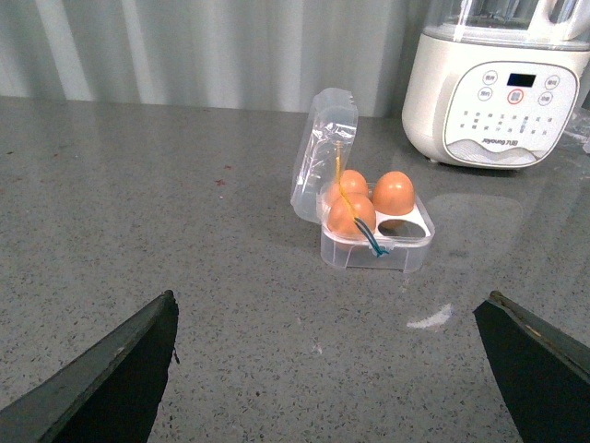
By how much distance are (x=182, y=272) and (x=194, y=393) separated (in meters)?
0.118

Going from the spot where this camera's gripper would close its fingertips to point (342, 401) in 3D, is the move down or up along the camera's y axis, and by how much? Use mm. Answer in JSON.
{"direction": "down", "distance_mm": 85}

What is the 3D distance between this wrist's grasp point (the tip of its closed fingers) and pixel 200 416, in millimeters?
155

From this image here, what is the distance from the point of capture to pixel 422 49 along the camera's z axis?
51.4cm

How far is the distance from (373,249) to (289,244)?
0.089 meters

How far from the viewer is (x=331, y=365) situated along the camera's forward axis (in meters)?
0.246

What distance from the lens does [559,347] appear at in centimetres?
7.6

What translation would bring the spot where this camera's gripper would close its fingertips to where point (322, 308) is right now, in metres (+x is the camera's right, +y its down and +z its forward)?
(0.013, 0.043, 0.188)

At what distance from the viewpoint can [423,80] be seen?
0.511 metres

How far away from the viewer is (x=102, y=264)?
321 mm

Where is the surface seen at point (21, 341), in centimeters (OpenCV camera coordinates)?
(-18.7, 7.9, 25.0)

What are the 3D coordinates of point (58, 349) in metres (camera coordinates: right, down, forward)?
(-0.159, 0.083, 0.246)

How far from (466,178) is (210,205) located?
0.353 meters

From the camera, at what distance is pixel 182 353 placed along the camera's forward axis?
24.8 cm

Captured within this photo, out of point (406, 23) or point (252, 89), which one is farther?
point (252, 89)

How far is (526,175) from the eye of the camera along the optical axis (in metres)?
0.533

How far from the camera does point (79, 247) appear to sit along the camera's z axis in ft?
1.115

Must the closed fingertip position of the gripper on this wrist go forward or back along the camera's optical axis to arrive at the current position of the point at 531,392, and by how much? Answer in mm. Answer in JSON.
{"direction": "back", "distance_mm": 20}

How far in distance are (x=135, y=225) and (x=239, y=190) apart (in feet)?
0.420

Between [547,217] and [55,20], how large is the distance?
86.5 cm

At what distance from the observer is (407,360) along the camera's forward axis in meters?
0.252

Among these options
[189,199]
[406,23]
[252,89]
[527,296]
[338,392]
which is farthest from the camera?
[252,89]

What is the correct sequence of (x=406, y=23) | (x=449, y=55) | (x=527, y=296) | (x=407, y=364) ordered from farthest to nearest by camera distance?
(x=406, y=23), (x=449, y=55), (x=527, y=296), (x=407, y=364)

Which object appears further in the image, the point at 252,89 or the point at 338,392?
the point at 252,89

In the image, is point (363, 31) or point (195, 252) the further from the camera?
point (363, 31)

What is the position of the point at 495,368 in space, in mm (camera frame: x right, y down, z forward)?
(52, 36, 93)

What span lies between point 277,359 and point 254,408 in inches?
1.47
